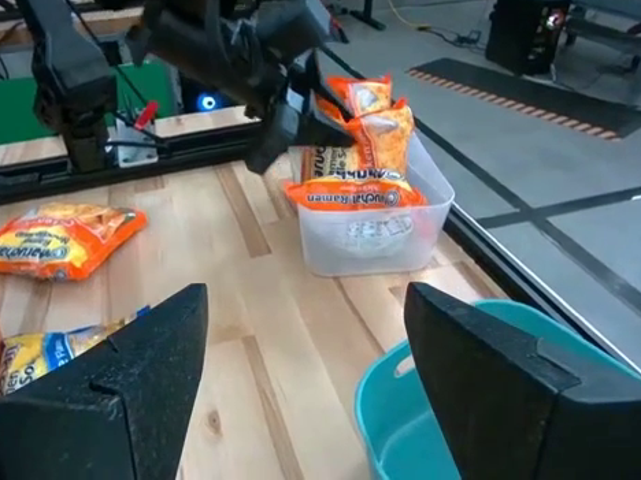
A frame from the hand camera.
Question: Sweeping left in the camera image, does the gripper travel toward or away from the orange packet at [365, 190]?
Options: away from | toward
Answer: away from

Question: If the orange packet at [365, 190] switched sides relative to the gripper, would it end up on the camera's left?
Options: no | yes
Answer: yes

